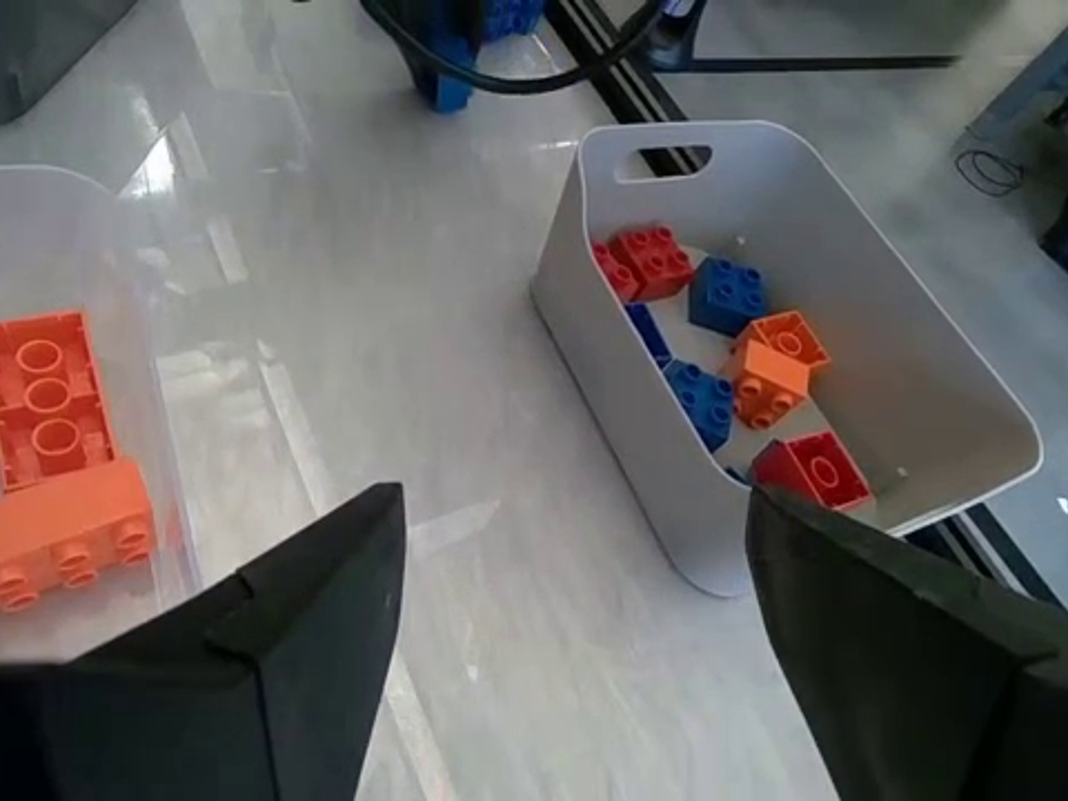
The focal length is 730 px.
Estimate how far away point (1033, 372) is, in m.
1.893
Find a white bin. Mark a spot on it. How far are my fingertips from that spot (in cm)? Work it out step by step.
Where the fingertips would meet: at (573, 523), depth ≈ 10.9 cm
White bin: at (926, 414), depth ≈ 32.0 cm
Ahead = object depth − fingertip depth = 32.0 − 10.9 = 21.1 cm
Right of the fingertips ≈ 17.8 cm
Down from the fingertips ≈ -1.2 cm
Straight-line distance = √(ahead² + right² + down²) = √(21.1² + 17.8² + (-1.2)²) = 27.6 cm
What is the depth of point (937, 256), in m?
2.045
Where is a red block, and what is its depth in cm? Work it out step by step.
Pixel: (806, 463)
Opposite edges: (768, 447), (864, 482)
Apparent size = √((864 − 768)² + (482 − 447)²) = 102 px
Actual size ≈ 4.2 cm
Distance from the camera = focal length × actual size / apparent size = 730 × 4.2 / 102 = 30.1 cm
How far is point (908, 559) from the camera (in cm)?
7.8
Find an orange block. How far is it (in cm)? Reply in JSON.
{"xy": [36, 348], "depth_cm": 22.5}
